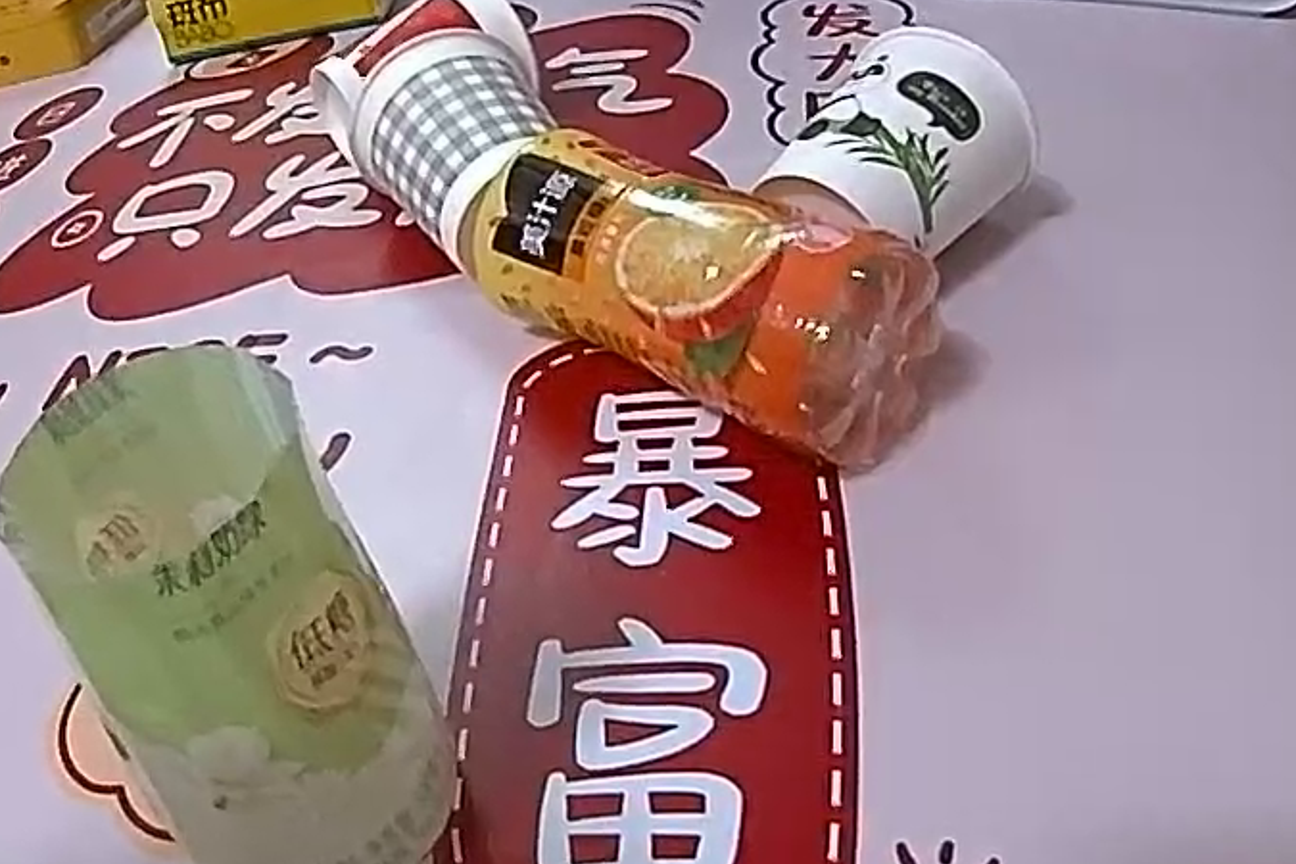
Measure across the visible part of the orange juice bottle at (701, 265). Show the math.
Real size ~ 5.4 cm
Edges: (654, 371), (735, 191)
Size in the image = sqrt((735 - 654)**2 + (371 - 191)**2) = 197 px
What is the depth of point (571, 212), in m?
0.319
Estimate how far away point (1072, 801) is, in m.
0.247
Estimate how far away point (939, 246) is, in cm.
35.6
